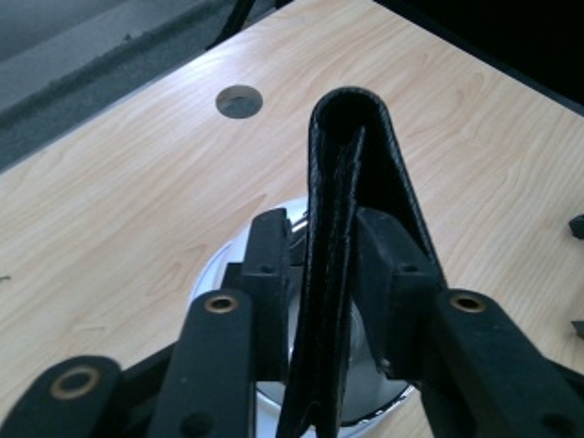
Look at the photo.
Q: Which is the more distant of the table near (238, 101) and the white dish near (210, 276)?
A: The table.
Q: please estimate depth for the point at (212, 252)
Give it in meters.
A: Roughly 0.327 meters.
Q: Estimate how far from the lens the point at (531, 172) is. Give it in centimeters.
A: Roughly 38.8 centimeters.
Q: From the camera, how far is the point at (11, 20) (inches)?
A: Roughly 53.1 inches.
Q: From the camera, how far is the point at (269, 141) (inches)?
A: Roughly 15.3 inches.
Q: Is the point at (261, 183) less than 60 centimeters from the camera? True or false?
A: True.
